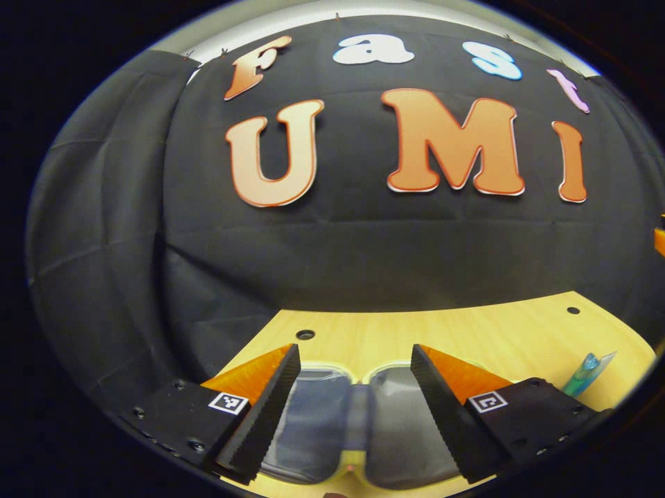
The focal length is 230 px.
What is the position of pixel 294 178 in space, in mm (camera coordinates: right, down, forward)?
(-107, -217, 565)

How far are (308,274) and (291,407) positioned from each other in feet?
1.501

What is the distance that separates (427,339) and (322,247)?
41.9 cm

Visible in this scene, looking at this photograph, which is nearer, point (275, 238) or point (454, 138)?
point (454, 138)

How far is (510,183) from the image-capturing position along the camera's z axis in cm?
41.3

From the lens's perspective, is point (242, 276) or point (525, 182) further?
point (242, 276)

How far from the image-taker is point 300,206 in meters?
0.605

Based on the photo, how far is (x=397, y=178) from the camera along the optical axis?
50.5 centimetres

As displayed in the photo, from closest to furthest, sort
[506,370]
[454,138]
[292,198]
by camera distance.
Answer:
[506,370]
[454,138]
[292,198]

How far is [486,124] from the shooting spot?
1.220 ft

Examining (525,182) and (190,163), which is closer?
(525,182)

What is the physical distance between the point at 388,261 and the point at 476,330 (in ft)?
1.147

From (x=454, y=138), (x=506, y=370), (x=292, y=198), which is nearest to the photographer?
(x=506, y=370)

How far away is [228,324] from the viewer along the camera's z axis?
73.4cm

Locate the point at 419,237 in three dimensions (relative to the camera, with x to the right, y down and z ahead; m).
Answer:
(0.228, -0.035, 0.549)

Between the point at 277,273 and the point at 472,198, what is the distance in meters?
0.633

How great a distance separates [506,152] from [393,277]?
516 millimetres

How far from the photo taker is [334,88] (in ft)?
1.447

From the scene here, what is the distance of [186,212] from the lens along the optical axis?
2.251 feet

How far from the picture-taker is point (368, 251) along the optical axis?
602mm

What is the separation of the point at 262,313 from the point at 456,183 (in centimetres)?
80.0

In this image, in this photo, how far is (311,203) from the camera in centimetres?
59.4

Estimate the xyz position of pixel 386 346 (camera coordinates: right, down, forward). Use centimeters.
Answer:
(13.8, 29.3, 51.7)
